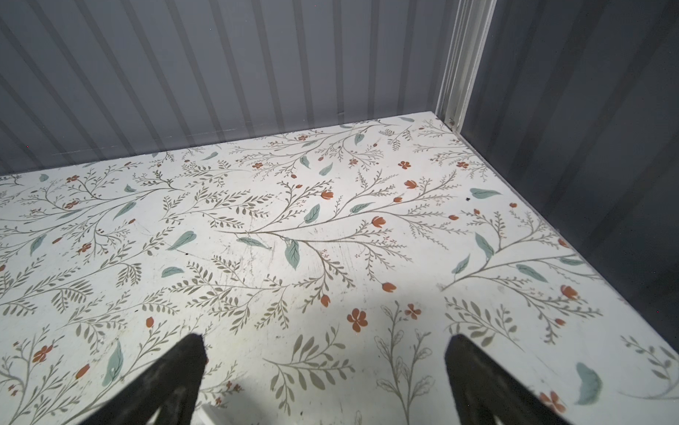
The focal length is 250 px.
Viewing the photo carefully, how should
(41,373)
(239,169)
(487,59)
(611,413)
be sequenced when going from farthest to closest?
(487,59) > (239,169) > (41,373) > (611,413)

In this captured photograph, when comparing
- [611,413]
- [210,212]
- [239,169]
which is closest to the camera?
[611,413]

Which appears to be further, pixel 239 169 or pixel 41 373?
pixel 239 169

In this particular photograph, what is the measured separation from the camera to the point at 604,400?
0.553ft

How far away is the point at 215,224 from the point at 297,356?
0.176 meters

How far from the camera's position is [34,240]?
281mm

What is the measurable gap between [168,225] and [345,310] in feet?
0.771

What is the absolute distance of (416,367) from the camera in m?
0.183

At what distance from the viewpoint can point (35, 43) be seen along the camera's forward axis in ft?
1.035

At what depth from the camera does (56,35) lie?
1.032 feet

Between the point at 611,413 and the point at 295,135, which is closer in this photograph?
the point at 611,413

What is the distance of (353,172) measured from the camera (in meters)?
0.341

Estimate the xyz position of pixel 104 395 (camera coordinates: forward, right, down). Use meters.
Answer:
(0.175, -0.173, 0.126)

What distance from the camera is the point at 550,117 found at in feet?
0.982

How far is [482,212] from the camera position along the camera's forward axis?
28.0 cm

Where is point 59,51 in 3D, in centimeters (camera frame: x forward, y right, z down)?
(32.6, -40.5, -21.8)

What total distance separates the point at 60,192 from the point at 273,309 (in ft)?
1.295

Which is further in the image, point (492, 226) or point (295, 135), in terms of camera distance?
point (295, 135)

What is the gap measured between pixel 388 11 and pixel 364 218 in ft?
0.993

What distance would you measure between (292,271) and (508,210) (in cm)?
23.9

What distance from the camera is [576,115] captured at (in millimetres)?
270

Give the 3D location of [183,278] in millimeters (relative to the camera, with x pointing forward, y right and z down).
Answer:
(239, -156, 61)

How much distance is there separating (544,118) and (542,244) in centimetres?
15.4
